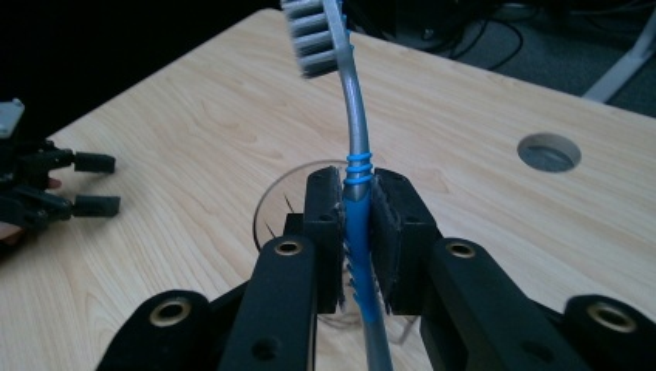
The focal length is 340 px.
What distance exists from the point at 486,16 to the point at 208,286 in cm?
189.1

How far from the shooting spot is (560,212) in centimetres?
26.3

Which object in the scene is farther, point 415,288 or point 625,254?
point 625,254

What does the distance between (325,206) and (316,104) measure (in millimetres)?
347

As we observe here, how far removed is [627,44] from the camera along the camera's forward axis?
1.34m

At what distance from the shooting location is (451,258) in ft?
0.23

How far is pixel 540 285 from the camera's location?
0.23m

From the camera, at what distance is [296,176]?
0.21 meters

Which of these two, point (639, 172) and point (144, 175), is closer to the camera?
point (639, 172)

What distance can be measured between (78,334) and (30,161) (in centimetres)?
18.6

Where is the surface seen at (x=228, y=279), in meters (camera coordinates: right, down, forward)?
(-0.084, 0.080, 0.286)

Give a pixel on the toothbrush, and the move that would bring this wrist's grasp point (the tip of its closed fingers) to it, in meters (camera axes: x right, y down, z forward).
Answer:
[356,232], offset (0.000, 0.007, -0.016)

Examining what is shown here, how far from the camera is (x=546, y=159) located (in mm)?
304

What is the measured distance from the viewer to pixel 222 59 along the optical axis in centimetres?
54.2

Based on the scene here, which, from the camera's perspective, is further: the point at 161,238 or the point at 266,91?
the point at 266,91

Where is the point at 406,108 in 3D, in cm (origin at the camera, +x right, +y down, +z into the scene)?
(8.8, -8.5, 37.7)

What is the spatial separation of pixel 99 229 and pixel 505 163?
411mm

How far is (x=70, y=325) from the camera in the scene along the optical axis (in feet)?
0.95
